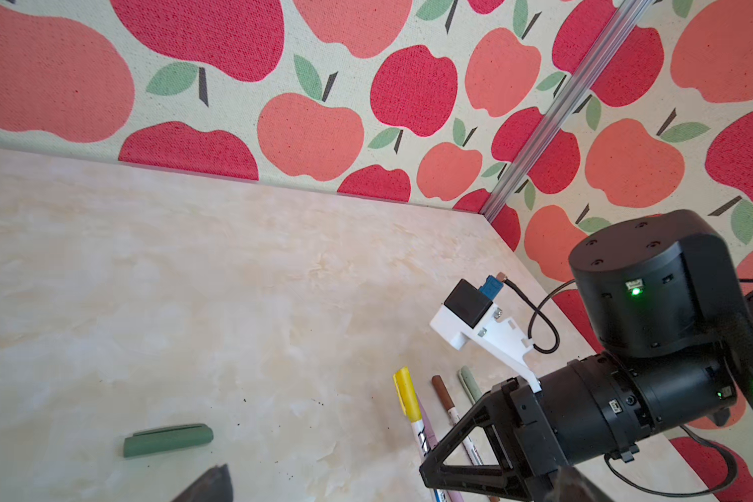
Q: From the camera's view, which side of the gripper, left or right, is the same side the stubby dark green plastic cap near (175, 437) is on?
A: Left.
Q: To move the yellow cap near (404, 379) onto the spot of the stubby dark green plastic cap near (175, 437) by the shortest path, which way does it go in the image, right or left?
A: Left.
